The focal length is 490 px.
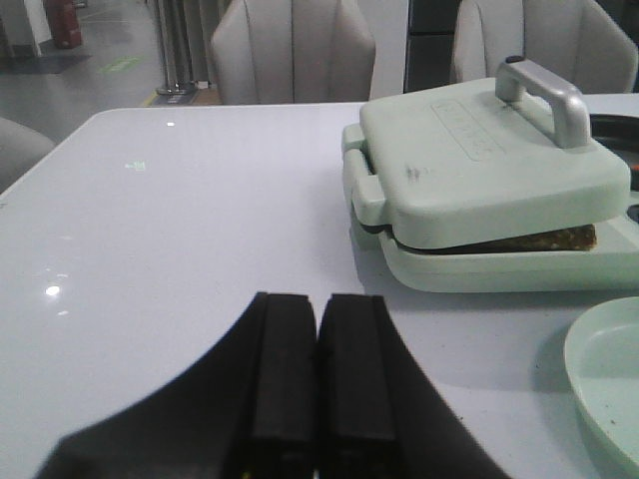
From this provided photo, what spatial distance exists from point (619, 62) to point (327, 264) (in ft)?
3.999

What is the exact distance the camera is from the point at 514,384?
32.6cm

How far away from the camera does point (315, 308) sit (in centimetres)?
39.7

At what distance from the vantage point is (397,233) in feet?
1.169

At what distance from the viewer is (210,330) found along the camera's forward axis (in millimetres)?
378

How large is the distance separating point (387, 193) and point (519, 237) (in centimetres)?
10.0

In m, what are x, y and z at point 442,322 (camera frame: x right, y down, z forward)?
(0.094, 0.081, 0.378)

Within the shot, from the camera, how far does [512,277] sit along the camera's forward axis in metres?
0.364

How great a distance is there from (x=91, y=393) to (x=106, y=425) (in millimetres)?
302

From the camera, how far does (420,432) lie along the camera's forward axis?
7.2 cm

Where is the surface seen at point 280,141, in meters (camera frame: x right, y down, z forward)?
(-0.061, -0.116, 0.743)

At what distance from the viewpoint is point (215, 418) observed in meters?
0.070

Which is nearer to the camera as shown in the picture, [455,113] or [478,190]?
[478,190]

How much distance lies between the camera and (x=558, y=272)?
362 mm

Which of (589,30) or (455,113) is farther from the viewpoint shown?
(589,30)

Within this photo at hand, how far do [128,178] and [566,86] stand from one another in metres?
0.506

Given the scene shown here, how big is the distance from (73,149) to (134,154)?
3.91 inches

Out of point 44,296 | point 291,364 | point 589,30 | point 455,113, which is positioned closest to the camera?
point 291,364

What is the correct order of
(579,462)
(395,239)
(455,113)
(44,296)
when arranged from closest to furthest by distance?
1. (579,462)
2. (395,239)
3. (44,296)
4. (455,113)

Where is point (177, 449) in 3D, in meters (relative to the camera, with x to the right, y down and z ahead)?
(-0.018, 0.029, 0.063)

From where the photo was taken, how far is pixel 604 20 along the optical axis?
1.296 meters

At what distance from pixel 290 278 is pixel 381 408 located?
0.360m

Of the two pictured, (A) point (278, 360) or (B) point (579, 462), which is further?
(B) point (579, 462)
